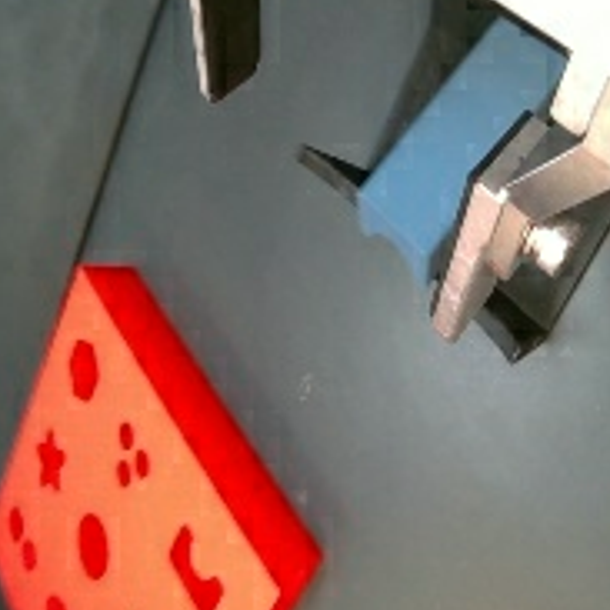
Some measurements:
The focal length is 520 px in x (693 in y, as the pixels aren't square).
1. Need depth of point (375,428) from the camera. Tell me briefly.
The range from the camera to point (375,428) is 31.3 cm.
2. Need depth of point (428,328) from the camera. Tell me briefly.
The range from the camera to point (428,328) is 29.4 cm.
3. Need depth of point (208,575) from the camera. Tell me briefly.
The range from the camera to point (208,575) is 31.8 cm.
4. Need depth of point (518,441) from the camera. Tell me briefly.
The range from the camera to point (518,441) is 27.0 cm.
5. Need depth of point (395,198) from the camera. Tell me briefly.
The range from the camera to point (395,198) is 21.9 cm.
